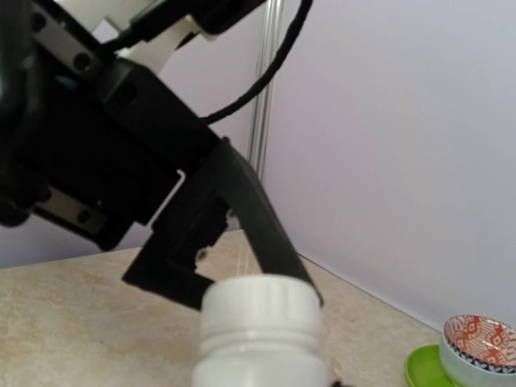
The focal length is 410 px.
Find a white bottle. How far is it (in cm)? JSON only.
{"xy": [260, 320], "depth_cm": 8.6}
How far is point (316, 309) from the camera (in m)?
0.098
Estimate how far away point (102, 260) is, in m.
0.718
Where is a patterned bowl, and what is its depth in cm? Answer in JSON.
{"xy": [484, 342], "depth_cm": 50.3}
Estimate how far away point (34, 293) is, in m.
0.581
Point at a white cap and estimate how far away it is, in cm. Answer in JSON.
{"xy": [266, 301], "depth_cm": 8.9}
